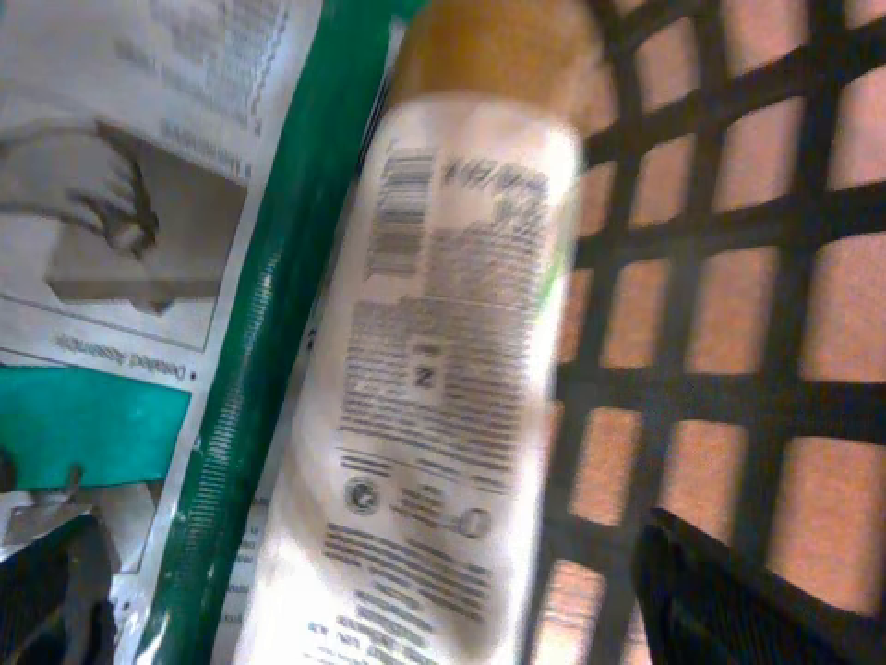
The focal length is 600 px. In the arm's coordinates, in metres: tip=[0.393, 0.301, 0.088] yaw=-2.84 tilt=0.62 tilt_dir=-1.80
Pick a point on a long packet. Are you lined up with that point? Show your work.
Long packet: pixel (117, 252)
Where the gripper would land if lowered vertically: (322, 506)
Gap right in the picture ~ -0.042 m
Gap up in the picture ~ 0.051 m
Picture right, in the arm's axes = (cos(yaw), sin(yaw)) = (cos(-2.84), sin(-2.84)) = (-0.955, -0.297)
Picture up, in the arm's axes = (-sin(yaw), cos(yaw)) = (0.297, -0.955)
Move = gap right * picture right + gap up * picture up = -0.042 * (-0.955, -0.297) + 0.051 * (0.297, -0.955) = (0.055, -0.036) m
Target = tip + move = (0.393, 0.301) + (0.055, -0.036) = (0.448, 0.265) m
Distance to move = sqrt(0.055**2 + (-0.036)**2) = 0.066 m
Lined up (within 0.02 m)? 0.066 >= 0.02, so no
